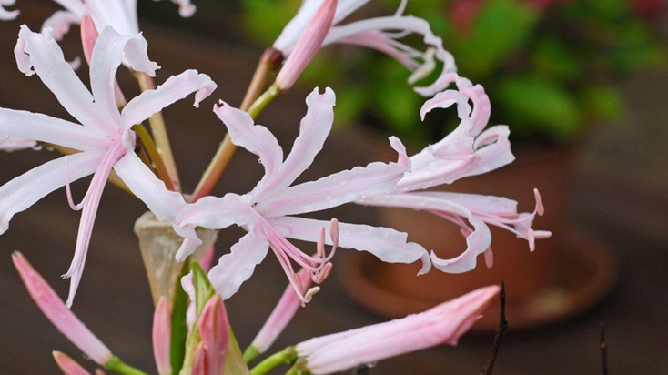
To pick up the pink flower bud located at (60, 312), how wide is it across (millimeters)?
6
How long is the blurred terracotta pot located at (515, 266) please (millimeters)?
173
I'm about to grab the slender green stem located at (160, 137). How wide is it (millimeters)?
4
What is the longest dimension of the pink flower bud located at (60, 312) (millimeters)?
43
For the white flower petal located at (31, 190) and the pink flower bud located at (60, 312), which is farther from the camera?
pink flower bud
